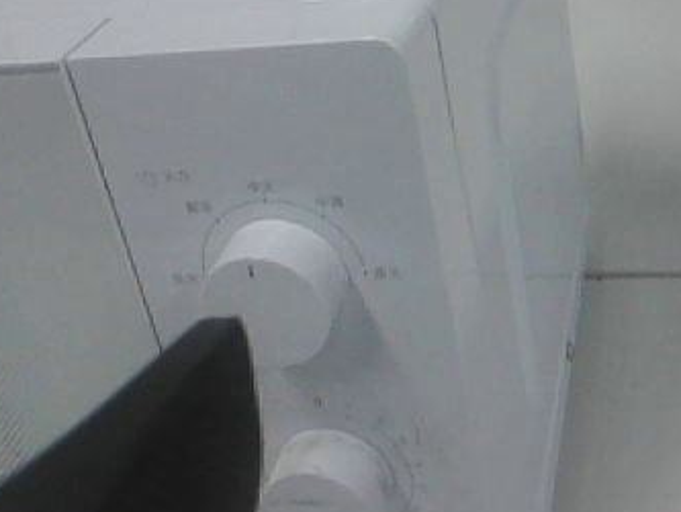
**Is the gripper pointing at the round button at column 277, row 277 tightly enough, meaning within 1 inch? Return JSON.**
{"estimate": false}

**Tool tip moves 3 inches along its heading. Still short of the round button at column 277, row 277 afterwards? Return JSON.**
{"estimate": true}

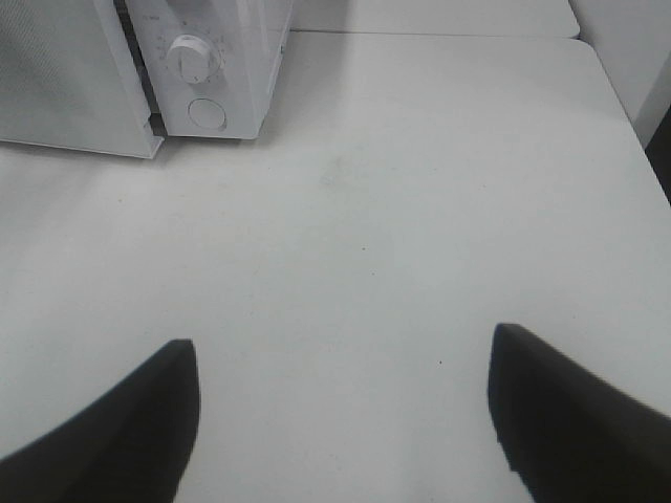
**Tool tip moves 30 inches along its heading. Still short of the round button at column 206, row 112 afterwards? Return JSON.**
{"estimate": false}

